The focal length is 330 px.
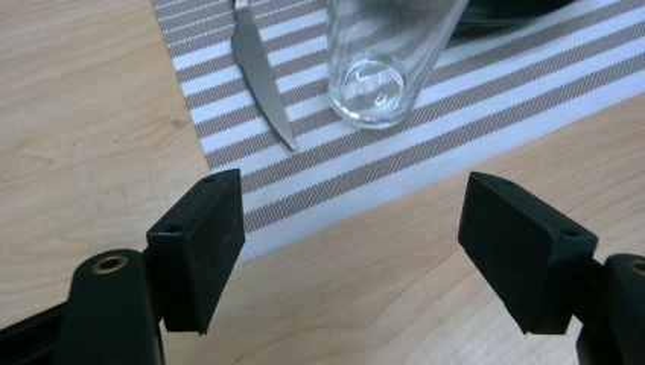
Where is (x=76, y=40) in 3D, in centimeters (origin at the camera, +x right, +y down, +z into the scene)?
(-17.5, -10.2, 23.3)

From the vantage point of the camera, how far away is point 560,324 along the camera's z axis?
74mm

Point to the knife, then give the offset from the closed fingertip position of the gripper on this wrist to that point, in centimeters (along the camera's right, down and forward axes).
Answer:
(262,72), offset (-4.9, -8.1, 10.5)

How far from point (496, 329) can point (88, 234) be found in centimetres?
22.9

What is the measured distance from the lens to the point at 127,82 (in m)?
0.221

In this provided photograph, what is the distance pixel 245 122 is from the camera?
0.210 metres

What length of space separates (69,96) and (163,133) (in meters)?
0.073

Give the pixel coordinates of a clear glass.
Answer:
[384, 61]

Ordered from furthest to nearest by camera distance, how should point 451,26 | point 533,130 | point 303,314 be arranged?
point 533,130, point 303,314, point 451,26

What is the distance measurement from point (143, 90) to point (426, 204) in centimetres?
19.6

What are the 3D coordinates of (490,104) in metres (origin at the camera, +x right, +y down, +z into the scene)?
(0.109, -0.051, 0.214)

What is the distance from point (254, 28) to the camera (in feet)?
0.759

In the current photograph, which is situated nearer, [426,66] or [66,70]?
[426,66]

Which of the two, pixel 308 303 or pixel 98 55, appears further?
pixel 98 55

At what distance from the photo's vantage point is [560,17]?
238mm

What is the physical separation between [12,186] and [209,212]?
0.198m

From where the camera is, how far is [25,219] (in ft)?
0.622

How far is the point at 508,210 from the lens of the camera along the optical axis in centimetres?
8.2

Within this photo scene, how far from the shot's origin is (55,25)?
0.780 feet
